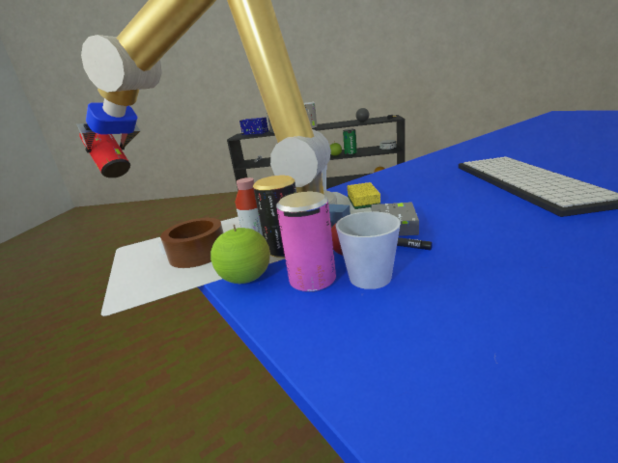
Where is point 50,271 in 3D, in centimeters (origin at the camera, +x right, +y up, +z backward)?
(-179.5, -27.9, -229.2)

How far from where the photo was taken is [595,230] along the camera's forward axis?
49.9 centimetres

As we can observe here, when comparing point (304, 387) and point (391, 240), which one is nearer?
point (304, 387)

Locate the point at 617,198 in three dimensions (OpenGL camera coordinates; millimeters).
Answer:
(516, 56, -552)

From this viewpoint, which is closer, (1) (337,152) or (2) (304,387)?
(2) (304,387)

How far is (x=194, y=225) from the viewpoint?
0.609 metres

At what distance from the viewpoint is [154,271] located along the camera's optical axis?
0.549m

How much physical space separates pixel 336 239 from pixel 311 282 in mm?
91

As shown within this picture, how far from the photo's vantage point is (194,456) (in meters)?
0.987

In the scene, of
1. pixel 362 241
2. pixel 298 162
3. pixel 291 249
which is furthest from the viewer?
pixel 298 162

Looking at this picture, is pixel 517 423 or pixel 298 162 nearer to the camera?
pixel 517 423

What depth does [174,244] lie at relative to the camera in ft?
1.735

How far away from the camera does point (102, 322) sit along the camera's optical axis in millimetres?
1666

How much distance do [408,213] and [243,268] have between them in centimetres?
30.0

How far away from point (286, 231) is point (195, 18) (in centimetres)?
45.3

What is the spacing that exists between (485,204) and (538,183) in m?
0.123

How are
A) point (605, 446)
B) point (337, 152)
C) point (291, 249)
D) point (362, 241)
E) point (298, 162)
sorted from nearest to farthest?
point (605, 446) → point (362, 241) → point (291, 249) → point (298, 162) → point (337, 152)

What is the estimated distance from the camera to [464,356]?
314mm

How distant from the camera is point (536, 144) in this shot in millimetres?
1008

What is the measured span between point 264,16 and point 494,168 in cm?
60.3

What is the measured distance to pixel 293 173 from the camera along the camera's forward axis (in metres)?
0.619

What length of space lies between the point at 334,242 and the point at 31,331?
1.929m

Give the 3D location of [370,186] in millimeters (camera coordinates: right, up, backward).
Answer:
(136, 99, -730)
